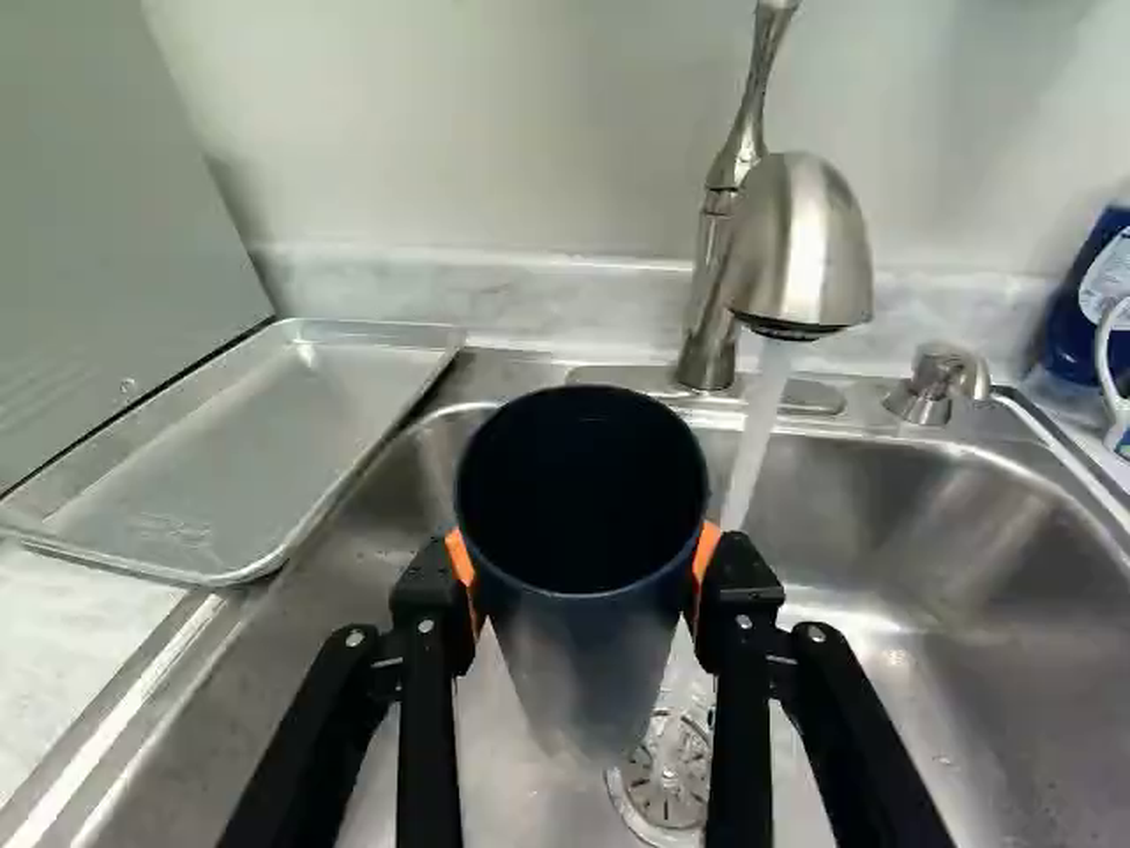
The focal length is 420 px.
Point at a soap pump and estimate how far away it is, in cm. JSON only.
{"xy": [940, 380], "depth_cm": 35.5}
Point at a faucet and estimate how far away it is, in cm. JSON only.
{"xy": [804, 248], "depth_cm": 14.3}
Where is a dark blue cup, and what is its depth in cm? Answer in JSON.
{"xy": [590, 636], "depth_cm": 11.0}
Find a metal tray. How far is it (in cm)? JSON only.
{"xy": [237, 451], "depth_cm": 35.2}
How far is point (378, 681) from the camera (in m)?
0.11
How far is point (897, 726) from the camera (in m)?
0.36
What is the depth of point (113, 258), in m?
0.33
